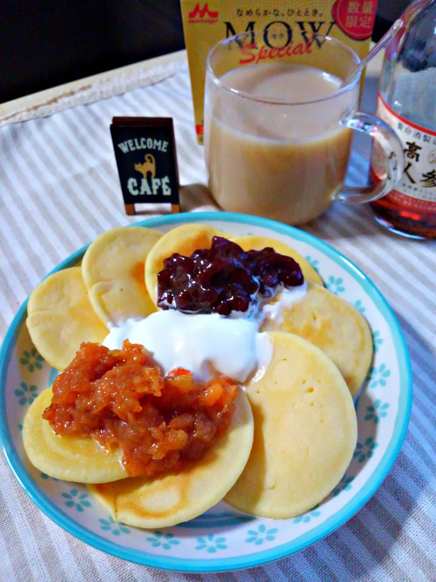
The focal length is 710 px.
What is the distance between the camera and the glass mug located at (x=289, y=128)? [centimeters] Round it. 37 cm
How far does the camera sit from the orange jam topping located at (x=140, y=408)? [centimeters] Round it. 30 cm
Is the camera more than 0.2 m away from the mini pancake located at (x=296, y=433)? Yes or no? Yes
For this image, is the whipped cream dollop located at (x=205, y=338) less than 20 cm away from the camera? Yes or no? No
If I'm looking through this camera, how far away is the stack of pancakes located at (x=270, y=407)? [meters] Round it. 0.32 m
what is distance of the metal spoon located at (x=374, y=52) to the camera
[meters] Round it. 0.36 m
